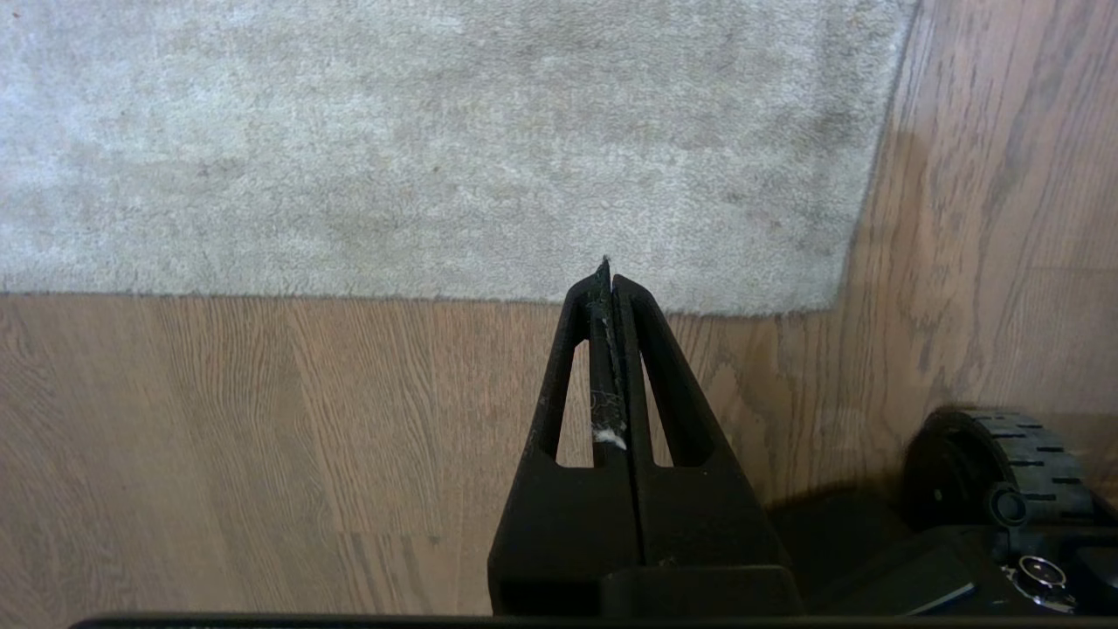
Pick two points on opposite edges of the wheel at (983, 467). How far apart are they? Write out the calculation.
Real size: about 13.8 cm
Endpoints: (904, 470), (1078, 464)
Apparent size = sqrt((1078 - 904)^2 + (470 - 464)^2) = 174 px
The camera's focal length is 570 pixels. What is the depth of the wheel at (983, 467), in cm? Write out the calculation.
Depth = focal length * real size / apparent size = 570 * 13.8 / 174 = 45.2 cm
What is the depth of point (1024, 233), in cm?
45.0
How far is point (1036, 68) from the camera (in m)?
0.402
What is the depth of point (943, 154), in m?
0.429
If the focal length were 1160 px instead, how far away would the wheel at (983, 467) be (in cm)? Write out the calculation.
Depth = focal length * real size / apparent size = 1160 * 13.8 / 174 = 92.0 cm
